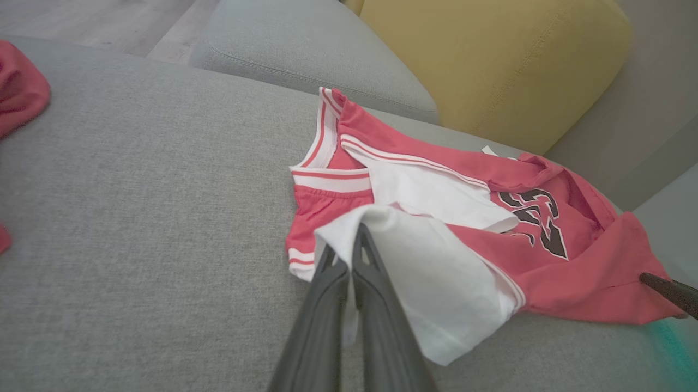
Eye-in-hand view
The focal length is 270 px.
Where along the depth axis is the yellow cushion at (491, 60), counting from the camera, in m? Roughly is fine.

0.58 metres

Where along the depth axis is the point at (527, 220), counting from the camera, in m? Roughly is fine.

0.26 metres

Where along the depth axis is the point at (603, 47), counting from the camera, in m? Roughly is fine.

0.53 metres

Where along the depth axis is the point at (551, 317), counting from the camera, in m? Roughly is fine.

0.21 metres

